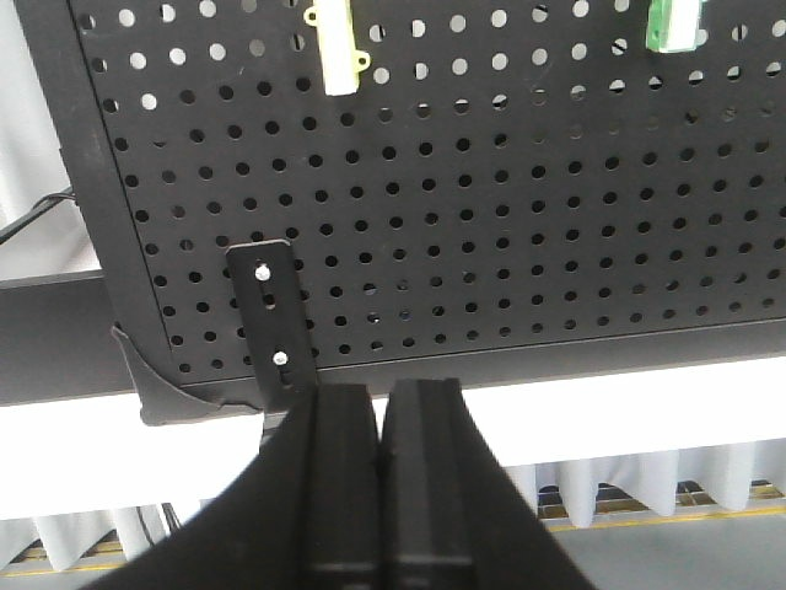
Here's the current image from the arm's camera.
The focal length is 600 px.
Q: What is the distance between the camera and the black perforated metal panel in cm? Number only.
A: 26.8
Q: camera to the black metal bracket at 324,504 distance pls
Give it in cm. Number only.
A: 7.7
